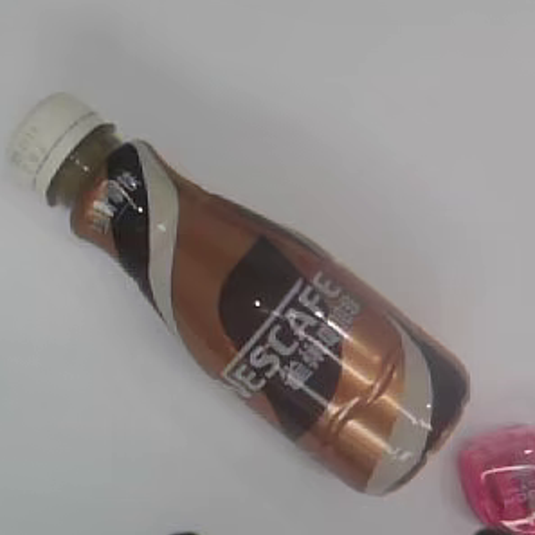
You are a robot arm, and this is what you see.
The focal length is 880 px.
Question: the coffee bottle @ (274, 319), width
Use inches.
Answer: 1.9 in.

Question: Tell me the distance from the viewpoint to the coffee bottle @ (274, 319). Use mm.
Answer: 272 mm.

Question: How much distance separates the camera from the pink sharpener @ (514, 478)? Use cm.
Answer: 32.8 cm.

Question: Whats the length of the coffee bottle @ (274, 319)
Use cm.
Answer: 16.4 cm.

